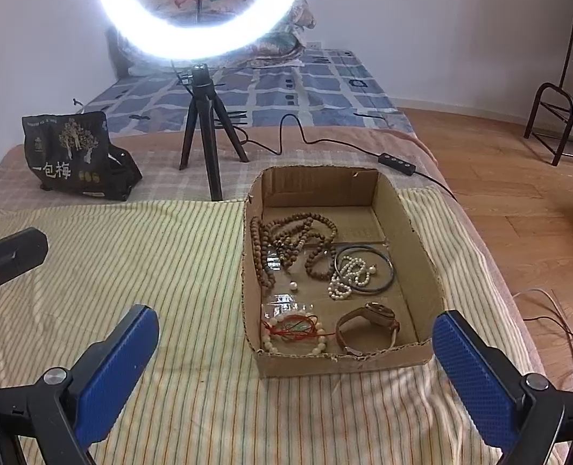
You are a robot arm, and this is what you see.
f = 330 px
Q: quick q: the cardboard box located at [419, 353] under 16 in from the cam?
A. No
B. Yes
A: B.
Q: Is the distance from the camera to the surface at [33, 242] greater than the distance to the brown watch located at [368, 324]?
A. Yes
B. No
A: B.
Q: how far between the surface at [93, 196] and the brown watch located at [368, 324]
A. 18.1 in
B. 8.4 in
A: A.
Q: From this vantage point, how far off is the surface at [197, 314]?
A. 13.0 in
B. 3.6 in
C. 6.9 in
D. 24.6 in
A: A.
